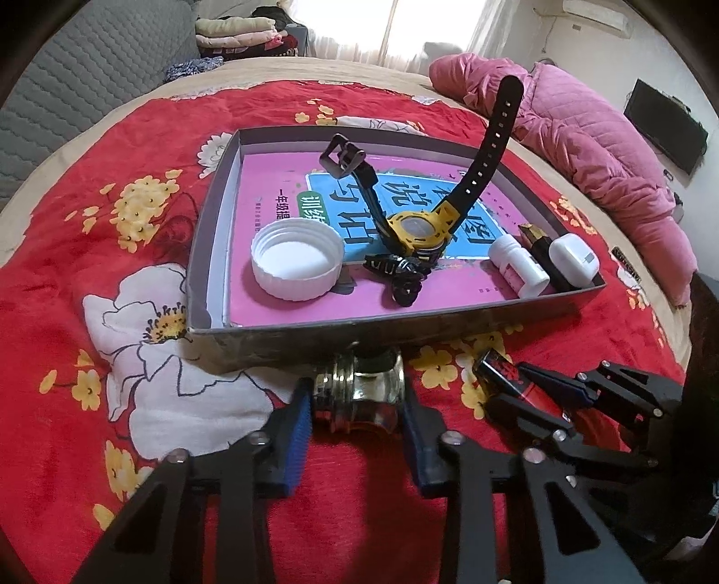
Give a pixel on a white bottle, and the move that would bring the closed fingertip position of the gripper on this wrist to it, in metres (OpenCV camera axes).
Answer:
(518, 265), offset (0.110, -0.068, 0.031)

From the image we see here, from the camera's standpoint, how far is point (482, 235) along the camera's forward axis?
0.21 m

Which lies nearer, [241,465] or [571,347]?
[241,465]

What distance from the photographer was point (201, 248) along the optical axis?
12.1 centimetres

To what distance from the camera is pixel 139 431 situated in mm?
73

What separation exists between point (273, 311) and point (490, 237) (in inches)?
7.32

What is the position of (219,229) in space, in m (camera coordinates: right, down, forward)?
(-0.084, -0.052, 0.148)

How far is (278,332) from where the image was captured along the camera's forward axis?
0.10m

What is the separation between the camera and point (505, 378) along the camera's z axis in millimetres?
137

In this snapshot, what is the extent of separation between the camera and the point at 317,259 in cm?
14.7

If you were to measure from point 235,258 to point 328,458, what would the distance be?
119 mm

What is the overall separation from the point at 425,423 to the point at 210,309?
4.07 inches

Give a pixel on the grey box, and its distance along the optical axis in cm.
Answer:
[449, 327], 13.2 cm

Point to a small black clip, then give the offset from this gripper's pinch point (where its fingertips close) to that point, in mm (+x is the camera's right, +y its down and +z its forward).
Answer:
(399, 274), offset (23, -56, 13)

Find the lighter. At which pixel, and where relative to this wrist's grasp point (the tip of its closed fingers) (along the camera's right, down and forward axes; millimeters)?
(499, 366), offset (83, -5, 11)

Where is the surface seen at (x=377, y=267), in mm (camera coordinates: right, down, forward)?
(12, -26, 153)

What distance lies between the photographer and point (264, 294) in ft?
0.45

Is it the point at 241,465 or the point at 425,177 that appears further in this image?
the point at 425,177

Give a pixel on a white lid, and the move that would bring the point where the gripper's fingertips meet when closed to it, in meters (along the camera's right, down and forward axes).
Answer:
(296, 263), offset (-0.032, -0.062, 0.013)

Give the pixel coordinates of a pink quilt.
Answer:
(584,134)

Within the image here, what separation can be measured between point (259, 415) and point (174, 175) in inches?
9.09

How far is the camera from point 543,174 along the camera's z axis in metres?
0.46

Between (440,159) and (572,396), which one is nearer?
(572,396)
